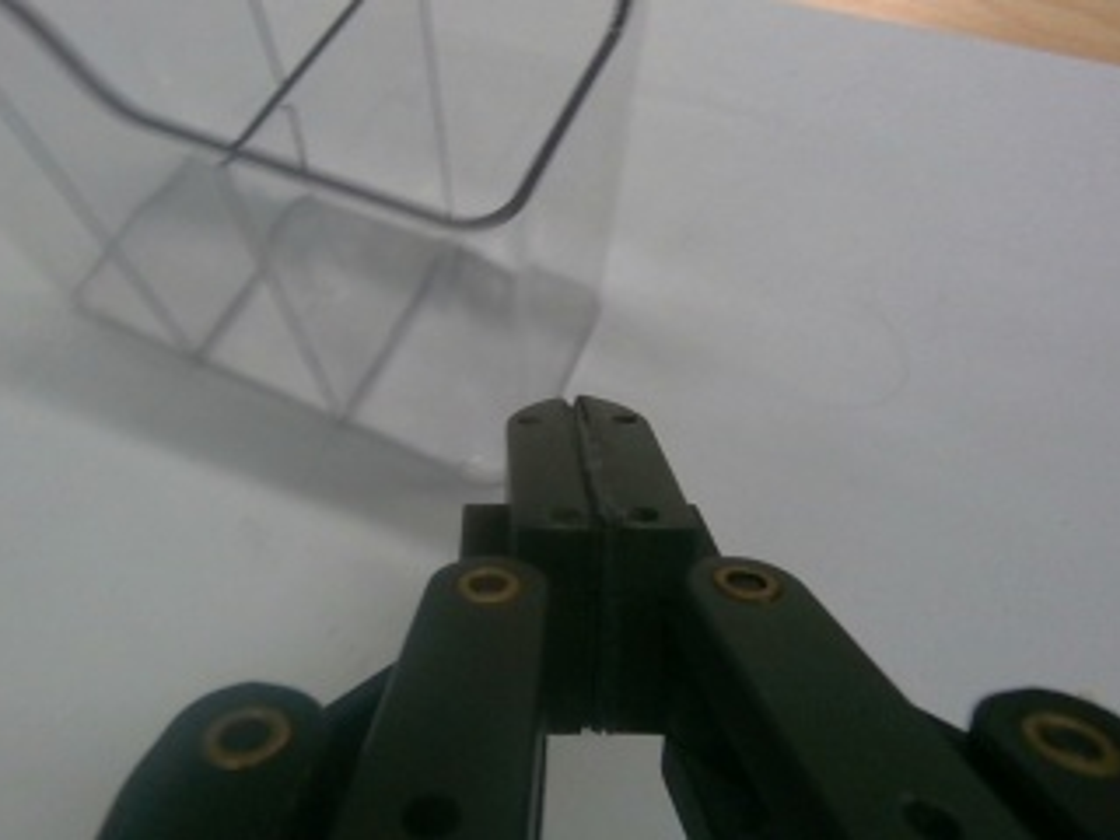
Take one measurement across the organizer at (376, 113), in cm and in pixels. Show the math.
Actual span ≈ 15.7 cm
Edges: (22, 238), (607, 238)
Apparent span = 607 - 22 = 585 px
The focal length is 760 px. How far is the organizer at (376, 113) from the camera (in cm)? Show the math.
Depth = focal length * actual span / apparent span = 760 * 15.7 / 585 = 20.4 cm
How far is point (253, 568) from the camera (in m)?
0.163
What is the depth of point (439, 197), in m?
0.208
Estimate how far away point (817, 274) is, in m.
0.195
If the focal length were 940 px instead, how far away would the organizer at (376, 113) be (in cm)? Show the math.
Depth = focal length * actual span / apparent span = 940 * 15.7 / 585 = 25.2 cm
